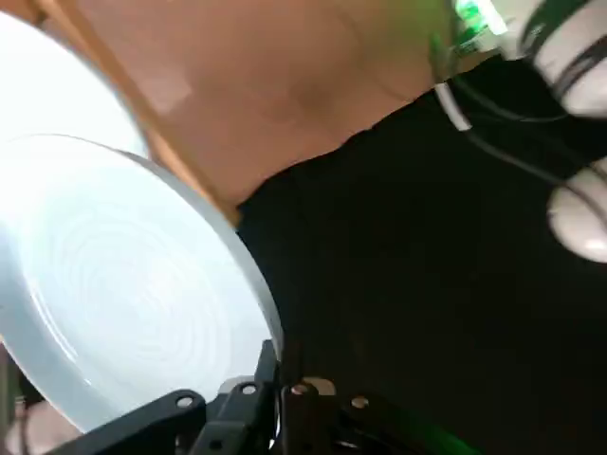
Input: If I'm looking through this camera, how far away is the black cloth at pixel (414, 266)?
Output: 70 centimetres.
